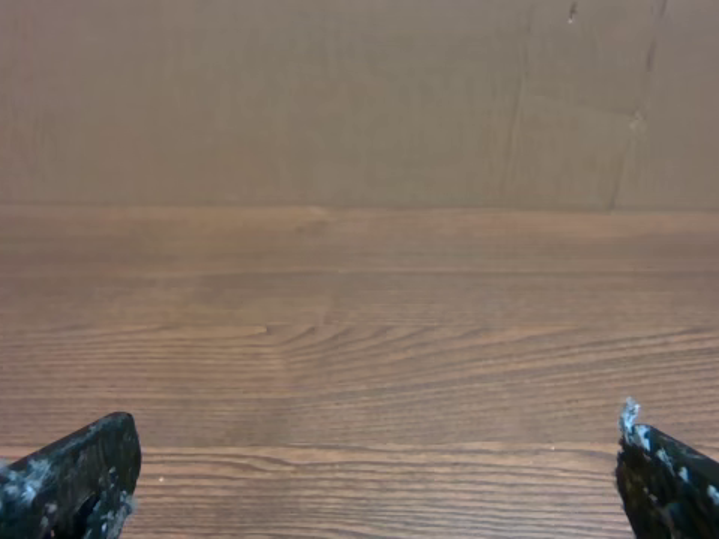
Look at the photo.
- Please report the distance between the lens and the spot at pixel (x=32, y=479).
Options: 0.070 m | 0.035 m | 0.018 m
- 0.070 m
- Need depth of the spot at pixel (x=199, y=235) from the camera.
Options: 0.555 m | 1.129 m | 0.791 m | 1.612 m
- 0.555 m
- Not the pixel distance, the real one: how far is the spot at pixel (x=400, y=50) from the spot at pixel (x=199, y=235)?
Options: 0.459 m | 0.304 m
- 0.304 m
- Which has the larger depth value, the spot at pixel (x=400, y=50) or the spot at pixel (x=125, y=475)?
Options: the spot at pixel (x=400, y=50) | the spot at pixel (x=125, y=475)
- the spot at pixel (x=400, y=50)
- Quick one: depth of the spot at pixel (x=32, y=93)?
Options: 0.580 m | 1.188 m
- 0.580 m
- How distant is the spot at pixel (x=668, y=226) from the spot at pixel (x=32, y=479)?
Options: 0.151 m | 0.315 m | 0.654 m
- 0.654 m
